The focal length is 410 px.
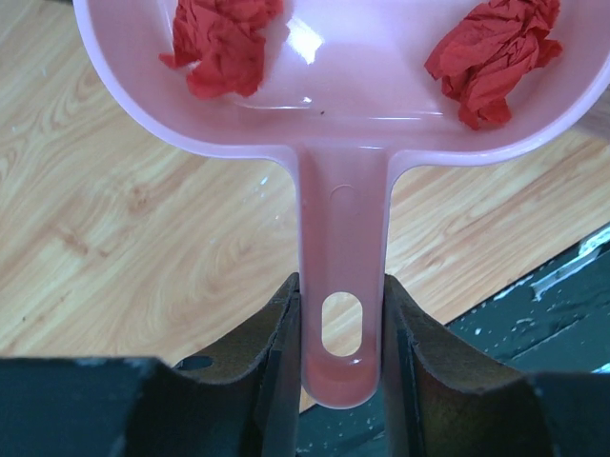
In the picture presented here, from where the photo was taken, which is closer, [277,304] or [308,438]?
[277,304]

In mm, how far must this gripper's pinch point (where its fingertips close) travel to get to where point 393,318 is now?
46

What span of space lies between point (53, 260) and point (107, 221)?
79 millimetres

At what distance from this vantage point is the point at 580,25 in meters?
0.102

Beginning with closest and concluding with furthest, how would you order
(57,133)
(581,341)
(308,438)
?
(581,341), (57,133), (308,438)

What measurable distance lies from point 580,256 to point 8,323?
589mm

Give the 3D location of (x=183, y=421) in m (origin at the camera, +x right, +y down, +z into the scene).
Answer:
(-0.012, 0.020, 0.043)

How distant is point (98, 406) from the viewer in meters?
0.033

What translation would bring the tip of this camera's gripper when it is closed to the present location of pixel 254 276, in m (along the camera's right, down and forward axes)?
(-0.062, 0.028, 0.259)

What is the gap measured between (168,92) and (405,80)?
0.071 metres

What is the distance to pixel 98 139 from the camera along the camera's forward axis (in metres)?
0.401

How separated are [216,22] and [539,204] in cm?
31.3

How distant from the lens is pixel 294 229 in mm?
387

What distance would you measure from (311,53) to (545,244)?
30.8 cm

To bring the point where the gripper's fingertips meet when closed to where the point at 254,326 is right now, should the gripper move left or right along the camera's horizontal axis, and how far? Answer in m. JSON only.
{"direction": "left", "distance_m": 0.026}

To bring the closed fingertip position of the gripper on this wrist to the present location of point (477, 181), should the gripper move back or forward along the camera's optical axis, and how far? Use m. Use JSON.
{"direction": "forward", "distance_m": 0.193}

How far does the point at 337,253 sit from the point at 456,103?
5.8 cm

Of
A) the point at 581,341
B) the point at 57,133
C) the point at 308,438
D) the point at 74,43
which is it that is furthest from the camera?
the point at 308,438

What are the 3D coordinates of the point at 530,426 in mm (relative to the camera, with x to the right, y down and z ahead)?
(20, 18, 34)

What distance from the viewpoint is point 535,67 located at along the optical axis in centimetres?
11.1

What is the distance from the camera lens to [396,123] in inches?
4.93

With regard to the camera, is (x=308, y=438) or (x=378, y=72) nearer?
(x=378, y=72)

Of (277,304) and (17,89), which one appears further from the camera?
(17,89)

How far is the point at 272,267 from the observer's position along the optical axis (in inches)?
15.79

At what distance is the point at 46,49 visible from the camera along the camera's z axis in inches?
15.22

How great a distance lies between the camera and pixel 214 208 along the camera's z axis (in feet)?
1.300

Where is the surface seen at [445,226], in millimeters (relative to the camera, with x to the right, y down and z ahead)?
(125, -2, 357)
